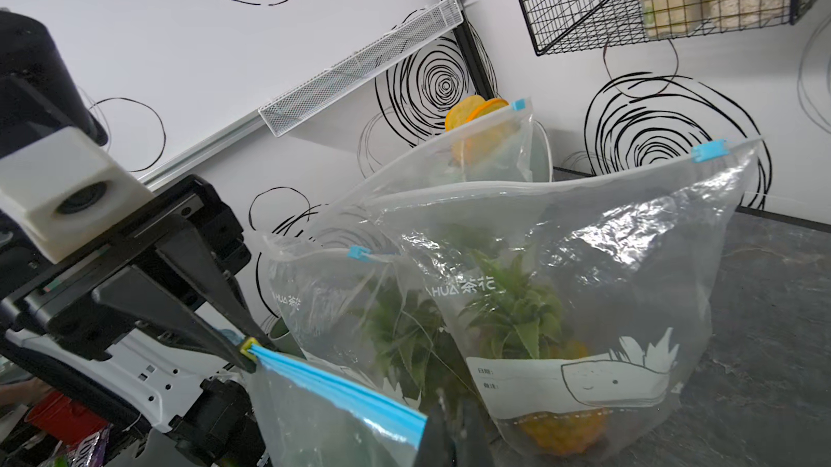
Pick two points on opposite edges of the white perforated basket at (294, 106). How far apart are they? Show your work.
True size ≈ 45.2 cm
Opposite edges: (266, 124), (458, 5)
Size in pixels = sqrt((458 - 266)^2 + (124 - 5)^2) = 226 px
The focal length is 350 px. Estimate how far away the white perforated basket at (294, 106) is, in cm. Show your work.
Distance = focal length * true size / size in pixels = 350 * 45.2 / 226 = 70.0 cm
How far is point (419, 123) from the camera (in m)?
0.860
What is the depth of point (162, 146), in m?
0.636
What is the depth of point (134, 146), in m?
0.619
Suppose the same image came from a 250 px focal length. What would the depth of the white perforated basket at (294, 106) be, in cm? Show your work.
Distance = focal length * true size / size in pixels = 250 * 45.2 / 226 = 50.0 cm
